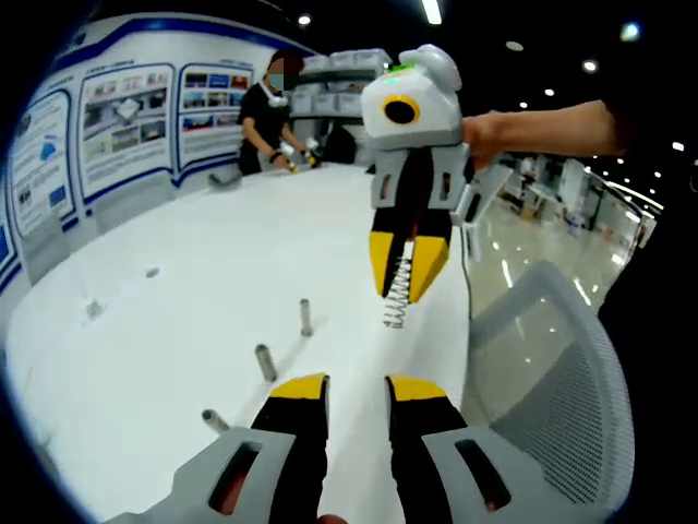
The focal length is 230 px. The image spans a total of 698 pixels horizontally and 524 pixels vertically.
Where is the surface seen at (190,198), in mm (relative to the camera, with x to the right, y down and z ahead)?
(-730, -311, 824)

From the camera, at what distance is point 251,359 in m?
0.25

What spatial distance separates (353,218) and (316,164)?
100.5cm

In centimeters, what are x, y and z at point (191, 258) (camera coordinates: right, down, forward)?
(-36.0, -2.1, 42.8)

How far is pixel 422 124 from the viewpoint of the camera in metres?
0.14

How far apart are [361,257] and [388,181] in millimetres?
310

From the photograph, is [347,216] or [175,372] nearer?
[175,372]

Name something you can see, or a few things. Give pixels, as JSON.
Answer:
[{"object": "spring", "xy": [398, 296]}]

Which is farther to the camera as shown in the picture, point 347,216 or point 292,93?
point 292,93

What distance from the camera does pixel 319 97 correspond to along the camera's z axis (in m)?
2.10

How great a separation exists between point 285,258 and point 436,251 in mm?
369

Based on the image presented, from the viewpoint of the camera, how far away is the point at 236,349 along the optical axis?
0.855ft

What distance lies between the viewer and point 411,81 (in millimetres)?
114

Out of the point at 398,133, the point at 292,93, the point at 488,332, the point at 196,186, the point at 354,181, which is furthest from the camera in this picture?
the point at 292,93

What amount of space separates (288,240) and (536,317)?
0.51 m

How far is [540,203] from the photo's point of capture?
155.57 inches

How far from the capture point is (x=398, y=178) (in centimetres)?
17.6

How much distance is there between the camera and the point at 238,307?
0.33m
